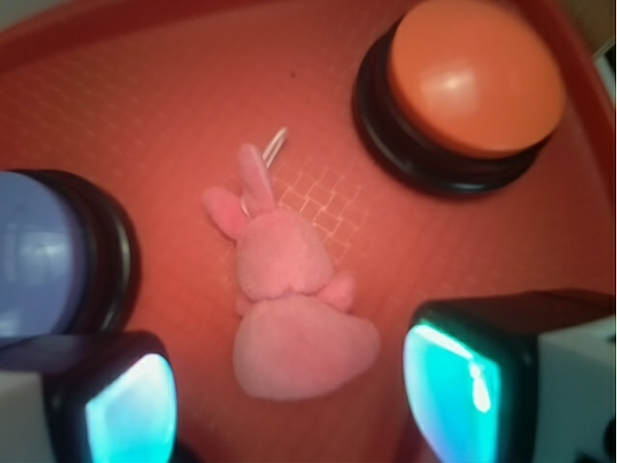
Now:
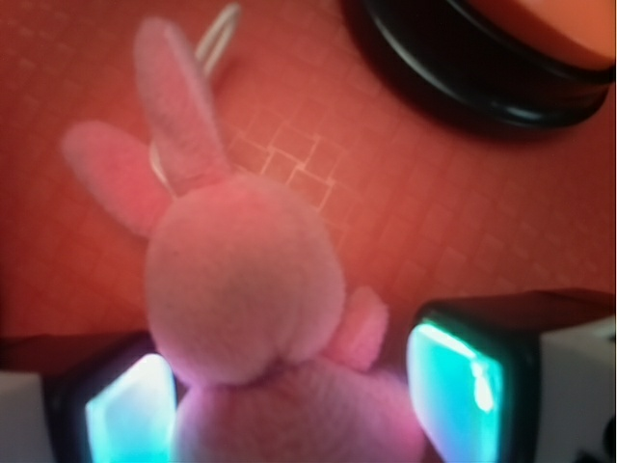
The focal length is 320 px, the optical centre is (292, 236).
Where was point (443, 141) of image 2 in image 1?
[410, 197]
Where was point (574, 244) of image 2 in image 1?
[498, 265]
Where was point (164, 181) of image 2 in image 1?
[246, 212]
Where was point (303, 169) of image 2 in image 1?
[324, 210]
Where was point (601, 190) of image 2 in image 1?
[522, 231]
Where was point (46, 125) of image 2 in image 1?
[178, 175]
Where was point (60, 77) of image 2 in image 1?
[186, 148]
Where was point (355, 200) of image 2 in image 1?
[354, 229]
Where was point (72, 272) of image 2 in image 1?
[189, 260]
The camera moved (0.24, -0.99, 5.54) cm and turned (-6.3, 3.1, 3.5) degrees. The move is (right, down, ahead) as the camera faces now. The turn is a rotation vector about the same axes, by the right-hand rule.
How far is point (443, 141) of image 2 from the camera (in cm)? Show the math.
Match in image 1: (410, 197)
Lens distortion: small
Without the rotation = (410, 197) rotated by (6.3, -3.1, -3.5) degrees = (389, 155)
Shift in x = 389 - 443 = -54 px
Pixels from centre = 389 - 292 = 97 px
Depth = (focal length · move right - pixels from centre · move ahead) / shift = (320 · 0.24 - 97 · 5.54) / (-54) = (76.8 - 537.38) / (-54) = -460.58 / (-54) = 8.5 cm
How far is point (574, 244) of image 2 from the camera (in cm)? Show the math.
Match in image 1: (498, 265)
Lens distortion: too large to triangulate
Estimated depth ≈ 8.3 cm
